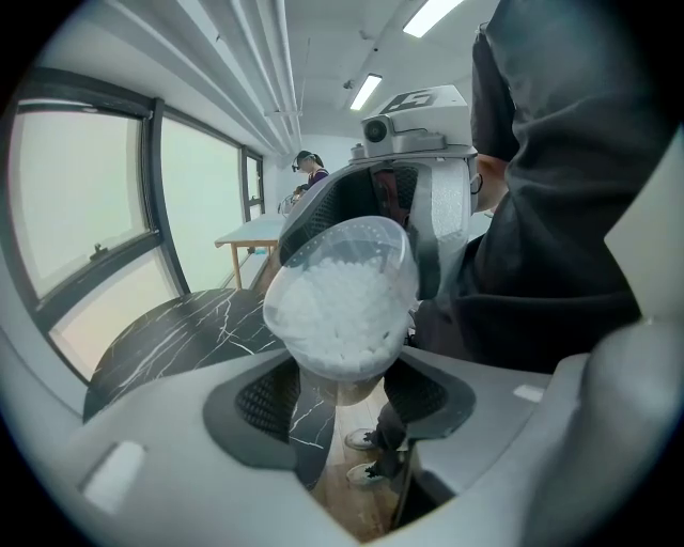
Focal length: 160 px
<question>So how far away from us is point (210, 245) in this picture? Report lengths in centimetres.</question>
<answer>135.8</answer>
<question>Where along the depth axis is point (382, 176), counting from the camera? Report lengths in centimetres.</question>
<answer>11.3</answer>
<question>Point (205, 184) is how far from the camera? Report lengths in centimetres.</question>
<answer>119.4</answer>
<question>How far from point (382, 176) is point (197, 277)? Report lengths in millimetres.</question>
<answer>1666</answer>
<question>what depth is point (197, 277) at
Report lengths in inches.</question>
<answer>45.2</answer>
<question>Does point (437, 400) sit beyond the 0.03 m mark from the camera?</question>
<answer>yep</answer>
